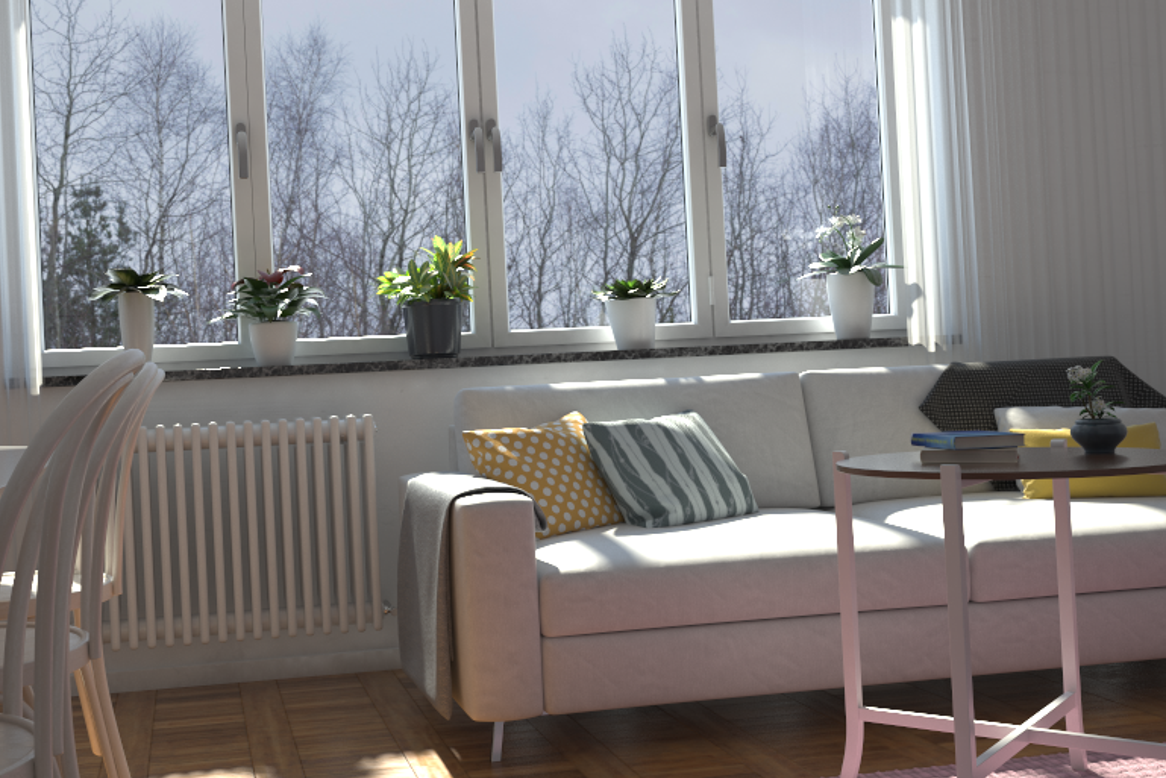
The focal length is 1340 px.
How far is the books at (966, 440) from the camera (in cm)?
250.6
